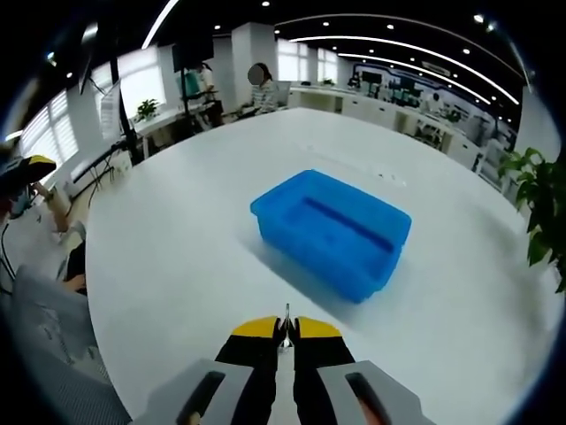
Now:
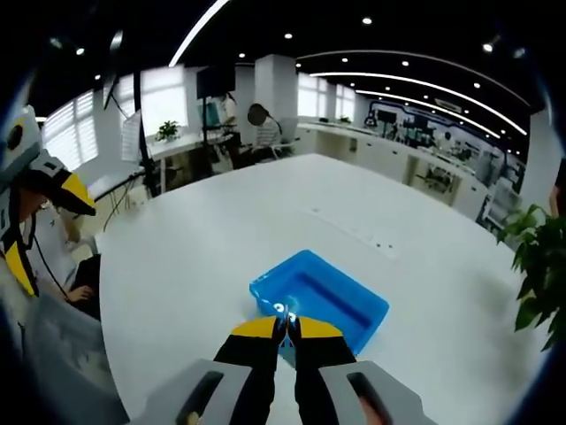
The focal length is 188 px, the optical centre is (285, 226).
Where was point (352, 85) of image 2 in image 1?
[334, 48]
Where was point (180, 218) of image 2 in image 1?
[168, 172]
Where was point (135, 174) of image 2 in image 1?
[117, 144]
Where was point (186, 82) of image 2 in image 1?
[160, 61]
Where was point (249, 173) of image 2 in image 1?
[239, 125]
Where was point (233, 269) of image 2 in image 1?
[229, 204]
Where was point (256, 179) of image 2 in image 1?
[244, 130]
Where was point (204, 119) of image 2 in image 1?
[184, 90]
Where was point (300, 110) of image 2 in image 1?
[281, 75]
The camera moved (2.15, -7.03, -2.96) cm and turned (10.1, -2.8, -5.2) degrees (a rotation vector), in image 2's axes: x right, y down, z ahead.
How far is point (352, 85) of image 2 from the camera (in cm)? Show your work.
Match in image 1: (334, 48)
Lens distortion: too large to triangulate
Estimated depth ≈ 459.6 cm
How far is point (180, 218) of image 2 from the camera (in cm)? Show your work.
Match in image 1: (168, 172)
Lens distortion: too large to triangulate
Estimated depth ≈ 47.3 cm
